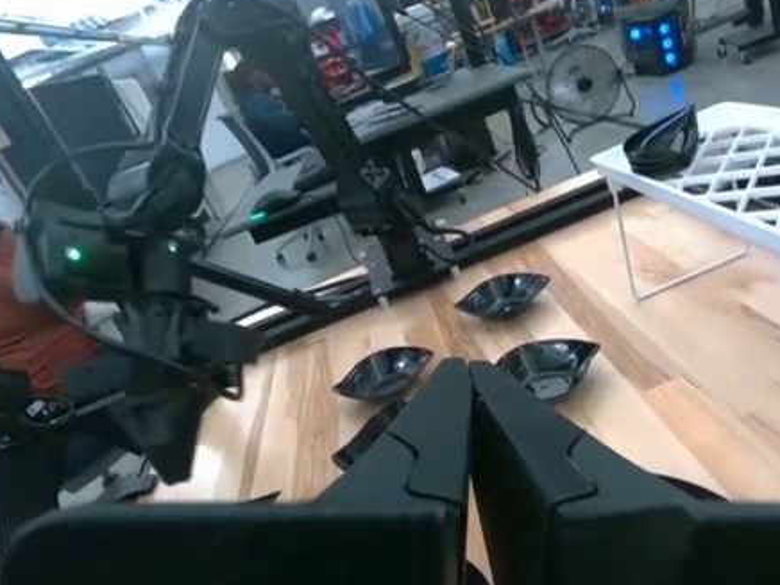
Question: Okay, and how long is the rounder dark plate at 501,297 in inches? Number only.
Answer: 4.0

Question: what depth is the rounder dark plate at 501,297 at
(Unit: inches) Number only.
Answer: 26.2

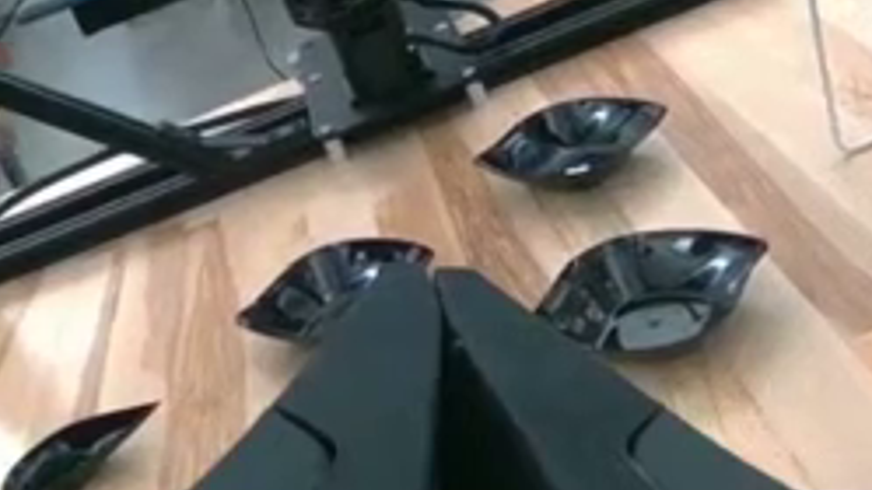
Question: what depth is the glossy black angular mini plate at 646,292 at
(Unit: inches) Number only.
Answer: 20.3

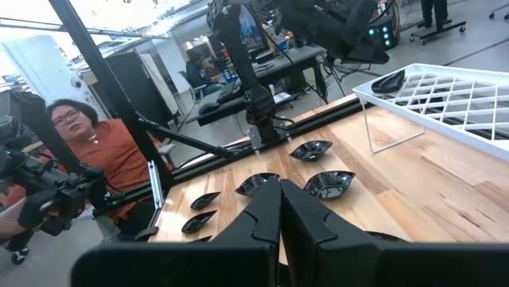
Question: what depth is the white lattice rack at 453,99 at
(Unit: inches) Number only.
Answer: 14.2

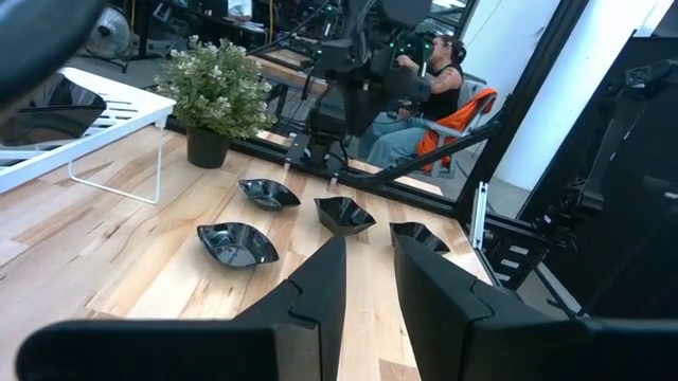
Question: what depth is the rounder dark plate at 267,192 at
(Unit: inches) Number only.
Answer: 23.1

